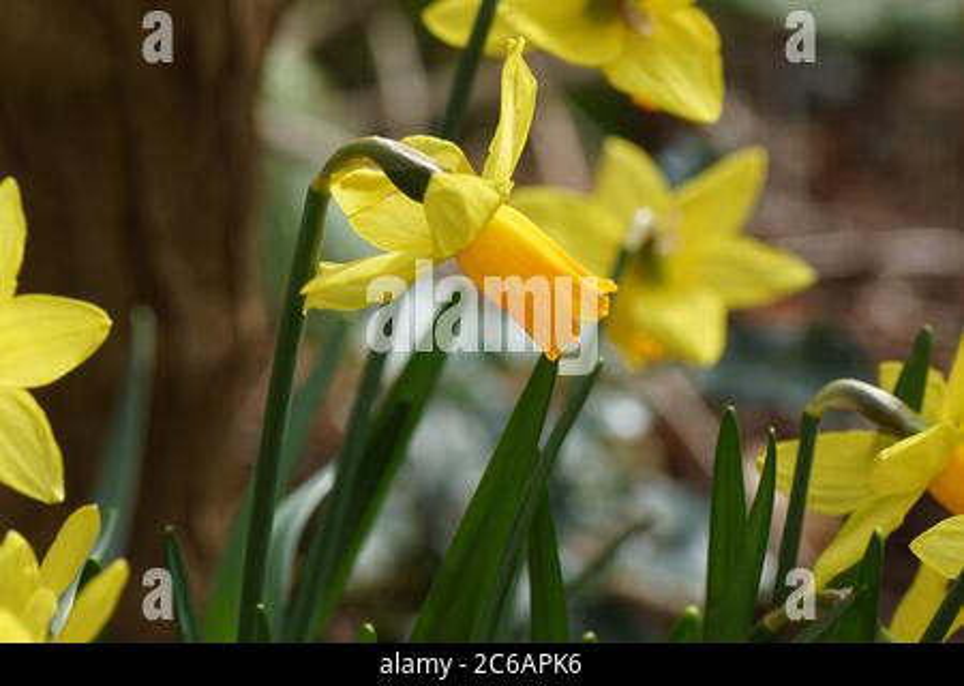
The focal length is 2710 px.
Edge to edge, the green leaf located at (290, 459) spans 9 mm.
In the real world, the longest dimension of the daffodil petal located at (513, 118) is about 24 mm.
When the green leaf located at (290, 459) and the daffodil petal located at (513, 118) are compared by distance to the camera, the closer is the daffodil petal.
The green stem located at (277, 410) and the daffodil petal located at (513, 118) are 70 mm apart.
